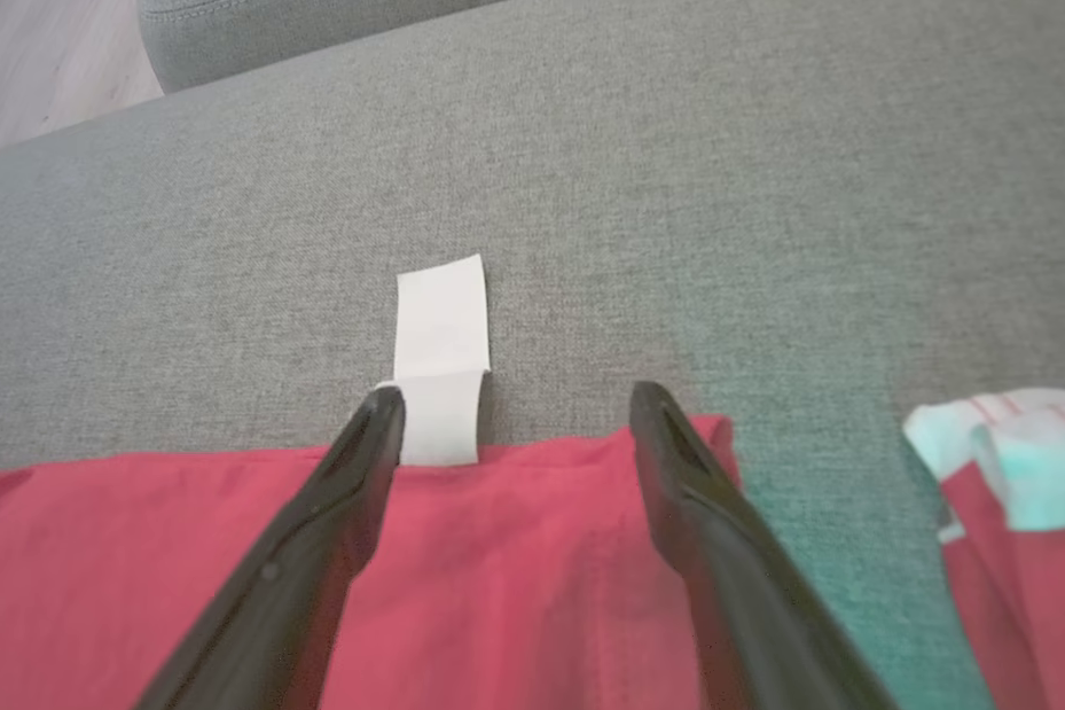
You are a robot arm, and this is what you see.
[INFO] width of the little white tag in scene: 25 millimeters
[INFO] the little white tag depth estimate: 142 millimeters
